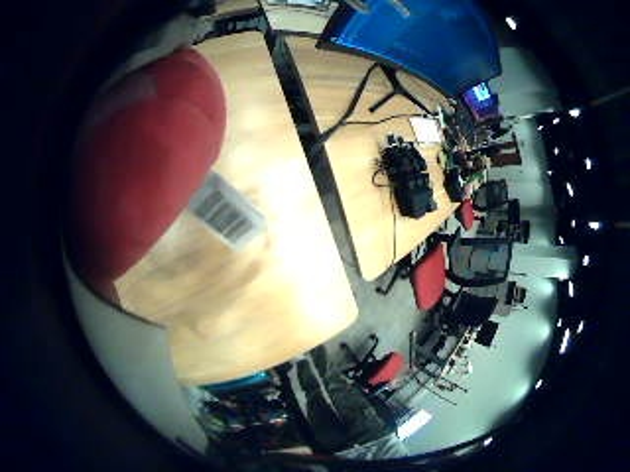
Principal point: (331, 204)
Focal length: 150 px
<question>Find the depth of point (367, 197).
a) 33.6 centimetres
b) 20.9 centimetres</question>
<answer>a) 33.6 centimetres</answer>
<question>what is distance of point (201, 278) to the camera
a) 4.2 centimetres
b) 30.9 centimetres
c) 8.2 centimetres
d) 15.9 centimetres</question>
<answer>d) 15.9 centimetres</answer>
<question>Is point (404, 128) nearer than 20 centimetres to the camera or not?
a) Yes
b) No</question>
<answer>b) No</answer>
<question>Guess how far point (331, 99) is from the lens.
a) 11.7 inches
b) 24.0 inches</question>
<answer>a) 11.7 inches</answer>
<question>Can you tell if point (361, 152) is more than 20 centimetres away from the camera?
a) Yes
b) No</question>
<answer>a) Yes</answer>
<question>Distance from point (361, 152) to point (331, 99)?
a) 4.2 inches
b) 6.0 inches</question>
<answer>b) 6.0 inches</answer>
